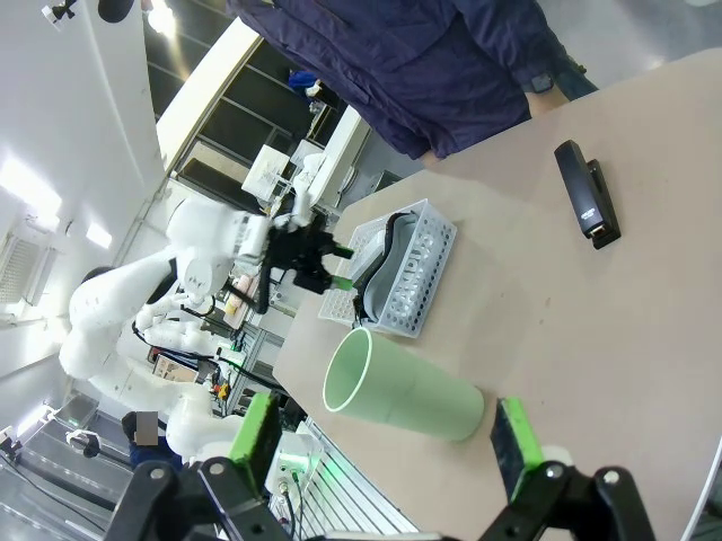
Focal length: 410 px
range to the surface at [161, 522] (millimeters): 79
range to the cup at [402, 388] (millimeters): 366
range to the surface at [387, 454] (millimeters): 532
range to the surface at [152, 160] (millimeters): 4526
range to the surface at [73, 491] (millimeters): 2748
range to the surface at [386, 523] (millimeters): 647
